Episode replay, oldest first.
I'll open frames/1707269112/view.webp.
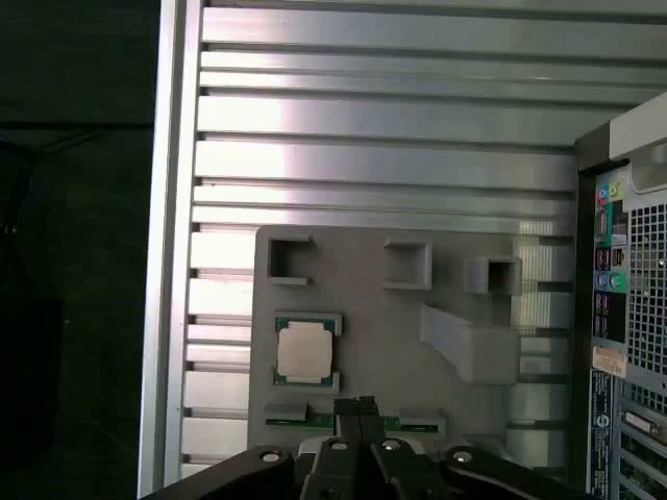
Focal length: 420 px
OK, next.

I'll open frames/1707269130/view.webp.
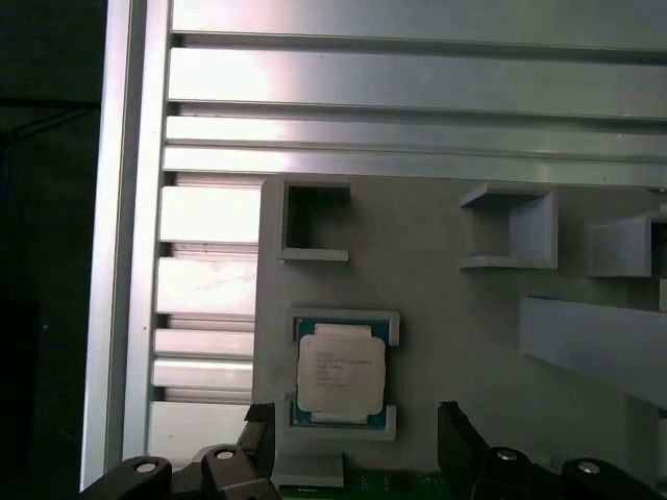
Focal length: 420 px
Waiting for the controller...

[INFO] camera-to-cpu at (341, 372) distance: 20.6 cm.
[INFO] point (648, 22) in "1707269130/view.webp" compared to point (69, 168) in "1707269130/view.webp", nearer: Point (648, 22) in "1707269130/view.webp".
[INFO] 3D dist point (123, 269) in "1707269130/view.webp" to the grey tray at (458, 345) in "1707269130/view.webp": 19.0 cm.
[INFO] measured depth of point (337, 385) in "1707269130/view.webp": 20.7 cm.
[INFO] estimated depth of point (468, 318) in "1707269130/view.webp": 22.2 cm.
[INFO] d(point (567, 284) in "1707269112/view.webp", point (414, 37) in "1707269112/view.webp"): 25.5 cm.
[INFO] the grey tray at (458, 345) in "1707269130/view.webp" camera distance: 22.1 cm.
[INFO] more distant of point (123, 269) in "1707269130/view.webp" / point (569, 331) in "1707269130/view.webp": Point (123, 269) in "1707269130/view.webp".
